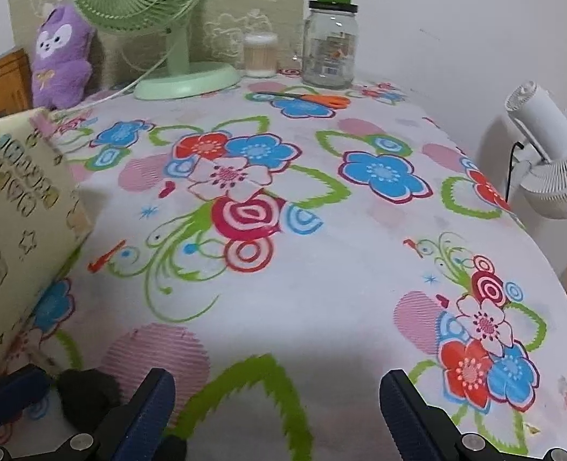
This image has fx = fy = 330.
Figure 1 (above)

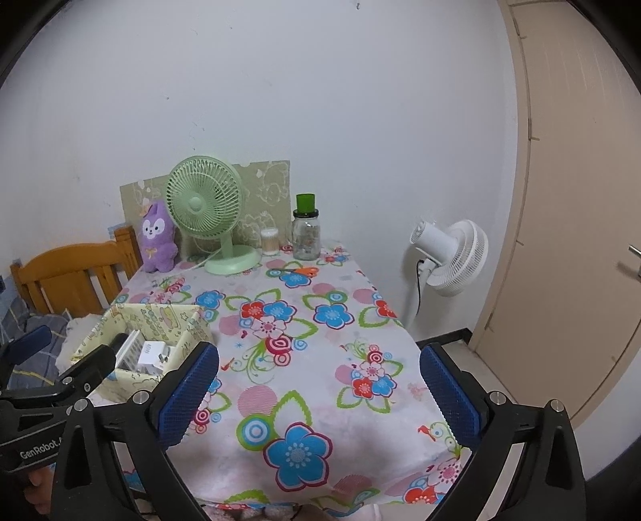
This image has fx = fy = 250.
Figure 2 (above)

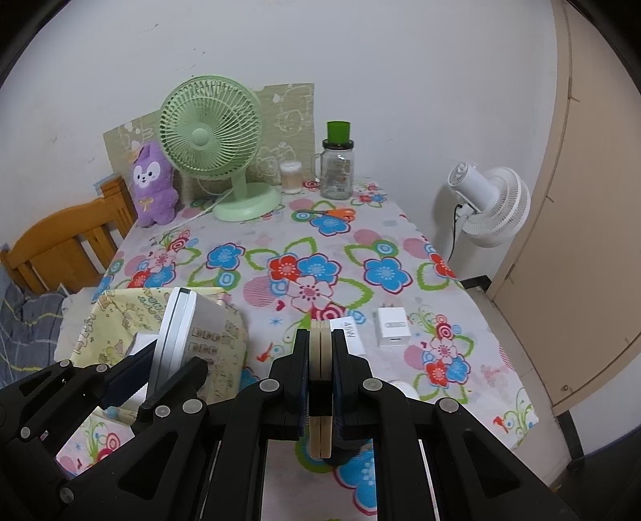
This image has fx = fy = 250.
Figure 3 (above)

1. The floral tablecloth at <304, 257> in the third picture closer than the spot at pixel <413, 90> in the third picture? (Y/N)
Y
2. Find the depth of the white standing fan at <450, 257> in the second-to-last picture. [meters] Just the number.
0.742
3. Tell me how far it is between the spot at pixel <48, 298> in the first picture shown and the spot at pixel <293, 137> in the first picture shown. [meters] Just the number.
0.255
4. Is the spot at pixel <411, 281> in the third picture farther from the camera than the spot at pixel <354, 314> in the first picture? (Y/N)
Y
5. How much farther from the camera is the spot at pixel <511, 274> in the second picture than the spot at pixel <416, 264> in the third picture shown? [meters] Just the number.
0.544
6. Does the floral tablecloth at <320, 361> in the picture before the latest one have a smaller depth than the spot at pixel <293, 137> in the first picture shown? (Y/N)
N
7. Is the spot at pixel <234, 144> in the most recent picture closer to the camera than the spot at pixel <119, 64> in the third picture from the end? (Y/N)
Y
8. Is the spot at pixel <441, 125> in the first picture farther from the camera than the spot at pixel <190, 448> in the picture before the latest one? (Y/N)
Y
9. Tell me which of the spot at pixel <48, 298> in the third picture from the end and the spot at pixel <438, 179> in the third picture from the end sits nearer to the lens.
spot at pixel <48, 298> in the third picture from the end
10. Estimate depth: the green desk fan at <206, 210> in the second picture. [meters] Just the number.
0.519
